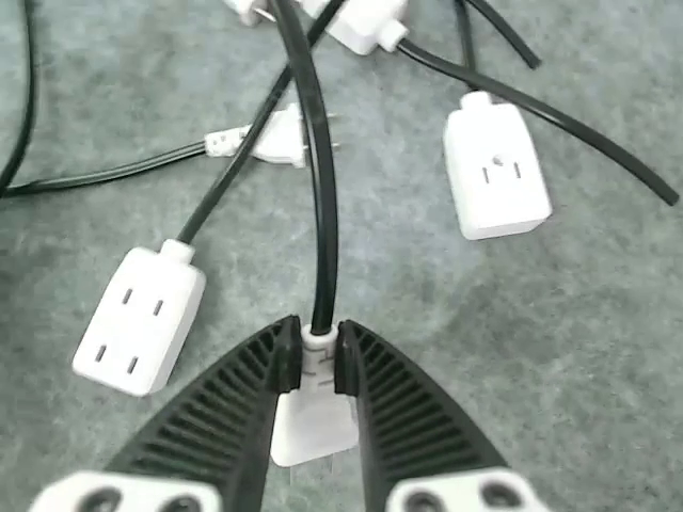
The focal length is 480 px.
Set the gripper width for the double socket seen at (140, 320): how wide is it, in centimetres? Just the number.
3.2
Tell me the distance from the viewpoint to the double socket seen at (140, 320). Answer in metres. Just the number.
0.171
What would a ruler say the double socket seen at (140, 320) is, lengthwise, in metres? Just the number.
0.057
